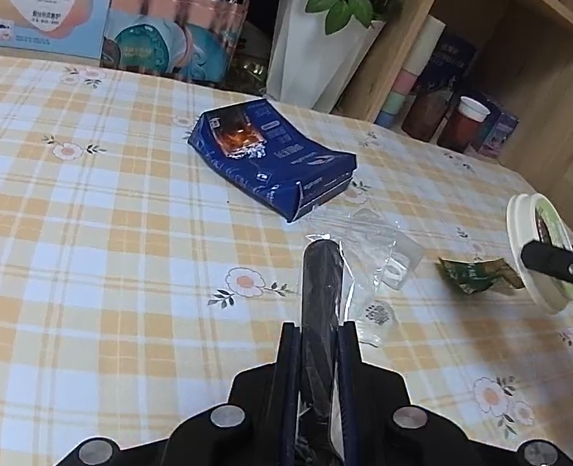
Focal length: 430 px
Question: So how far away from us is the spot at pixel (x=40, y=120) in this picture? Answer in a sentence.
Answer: Its depth is about 395 mm.

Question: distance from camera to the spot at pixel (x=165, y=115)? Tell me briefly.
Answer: Roughly 486 mm from the viewpoint.

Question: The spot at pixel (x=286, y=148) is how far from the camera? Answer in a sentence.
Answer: It's 486 mm away.

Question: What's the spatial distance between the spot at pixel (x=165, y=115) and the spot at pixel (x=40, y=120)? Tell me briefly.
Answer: 152 mm

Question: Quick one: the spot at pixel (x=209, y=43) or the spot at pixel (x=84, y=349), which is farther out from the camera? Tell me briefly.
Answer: Looks like the spot at pixel (x=209, y=43).

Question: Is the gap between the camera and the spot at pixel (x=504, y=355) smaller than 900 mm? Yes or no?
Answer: Yes

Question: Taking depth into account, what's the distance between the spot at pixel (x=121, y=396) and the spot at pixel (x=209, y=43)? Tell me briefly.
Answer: Close to 497 mm.

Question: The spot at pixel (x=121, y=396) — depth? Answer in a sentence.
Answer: It's 227 mm away.

